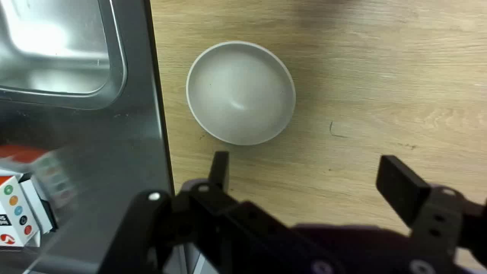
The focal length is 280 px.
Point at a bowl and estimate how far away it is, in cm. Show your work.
Position in the image: (241, 92)
Opposite edges: (240, 41), (240, 144)
Size in pixels = 144 - 41 = 103 px
Actual size ≈ 14.1 cm
Depth = focal length * actual size / size in pixels = 280 * 14.1 / 103 = 38.3 cm
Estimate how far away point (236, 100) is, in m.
0.429
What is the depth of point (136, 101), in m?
0.467
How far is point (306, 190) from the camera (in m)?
0.512
